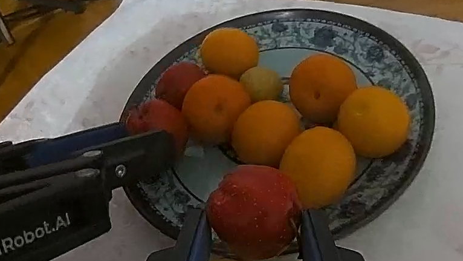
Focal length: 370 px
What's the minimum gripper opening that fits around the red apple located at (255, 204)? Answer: About 2.9 cm
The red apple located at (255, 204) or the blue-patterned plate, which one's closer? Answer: The red apple
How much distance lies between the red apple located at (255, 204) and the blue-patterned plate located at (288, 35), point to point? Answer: About 16.8 cm
